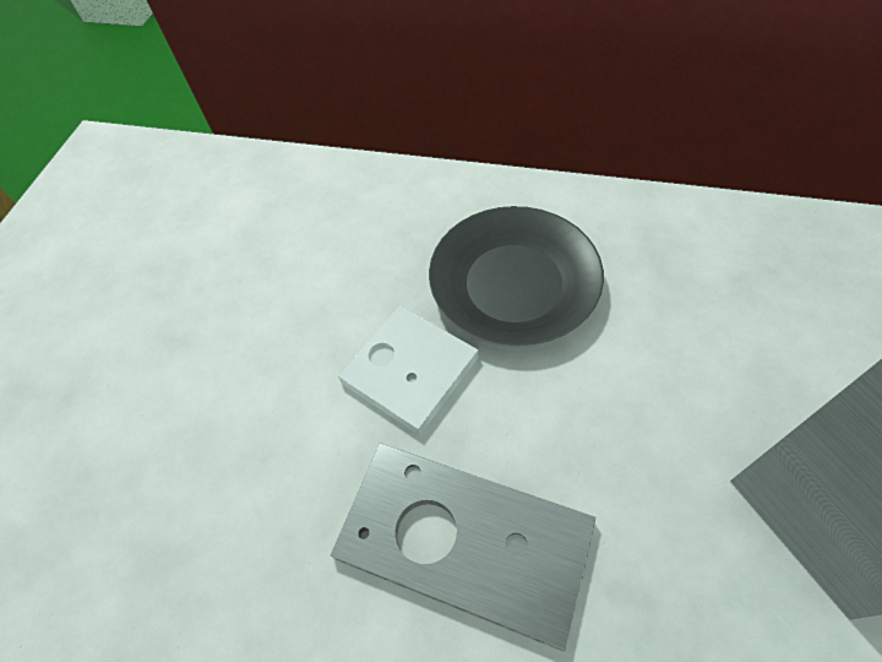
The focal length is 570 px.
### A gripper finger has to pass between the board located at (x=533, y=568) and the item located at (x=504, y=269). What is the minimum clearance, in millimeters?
117mm

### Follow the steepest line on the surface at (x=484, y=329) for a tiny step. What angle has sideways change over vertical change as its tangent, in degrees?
59 deg

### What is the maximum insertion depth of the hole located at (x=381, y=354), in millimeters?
6mm

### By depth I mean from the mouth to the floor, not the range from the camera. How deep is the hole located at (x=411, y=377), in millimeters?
6mm

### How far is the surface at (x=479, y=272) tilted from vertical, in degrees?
90 deg

